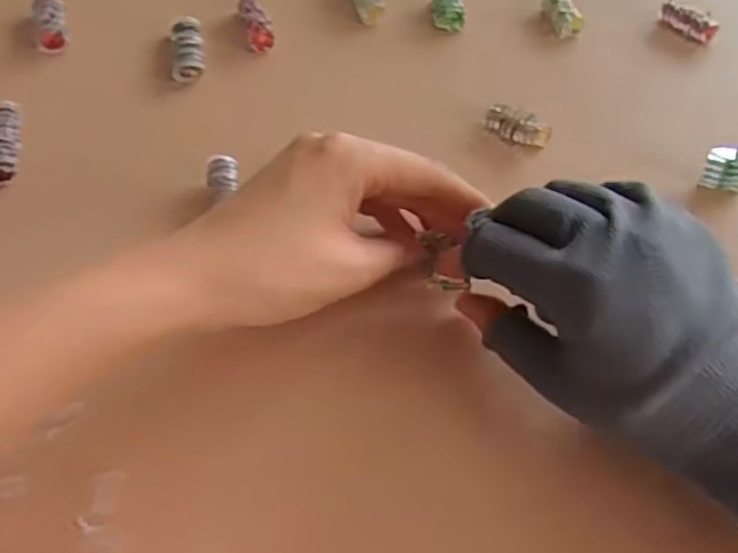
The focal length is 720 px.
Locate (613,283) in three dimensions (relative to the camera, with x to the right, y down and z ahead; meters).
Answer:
(0.081, 0.002, 0.234)

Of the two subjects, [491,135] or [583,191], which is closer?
[583,191]

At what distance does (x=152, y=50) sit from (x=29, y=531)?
0.268m

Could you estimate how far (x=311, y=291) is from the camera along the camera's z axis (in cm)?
27.2

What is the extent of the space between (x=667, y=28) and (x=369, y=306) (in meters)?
0.266

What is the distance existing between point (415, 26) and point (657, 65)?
143 millimetres

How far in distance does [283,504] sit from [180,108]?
0.226 metres

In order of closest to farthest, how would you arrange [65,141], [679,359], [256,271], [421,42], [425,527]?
1. [679,359]
2. [256,271]
3. [425,527]
4. [65,141]
5. [421,42]

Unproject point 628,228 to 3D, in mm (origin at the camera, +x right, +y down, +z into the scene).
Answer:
(90, -16, 246)

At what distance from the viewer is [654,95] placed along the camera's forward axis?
41.2 cm

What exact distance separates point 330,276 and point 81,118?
196mm

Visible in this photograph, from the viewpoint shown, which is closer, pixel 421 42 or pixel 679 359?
pixel 679 359

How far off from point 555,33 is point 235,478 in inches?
12.22

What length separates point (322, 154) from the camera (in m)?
0.271

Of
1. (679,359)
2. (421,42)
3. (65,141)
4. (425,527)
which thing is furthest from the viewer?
(421,42)

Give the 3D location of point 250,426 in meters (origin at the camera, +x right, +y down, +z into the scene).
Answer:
(-0.047, 0.060, 0.292)

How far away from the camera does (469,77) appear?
0.414 meters

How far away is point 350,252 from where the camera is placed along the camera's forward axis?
277 millimetres

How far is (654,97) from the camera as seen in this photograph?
0.413 meters

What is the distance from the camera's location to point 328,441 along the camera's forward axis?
0.297m

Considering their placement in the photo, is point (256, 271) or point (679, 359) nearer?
point (679, 359)

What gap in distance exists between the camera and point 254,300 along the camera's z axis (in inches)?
10.26

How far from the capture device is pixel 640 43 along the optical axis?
426 mm
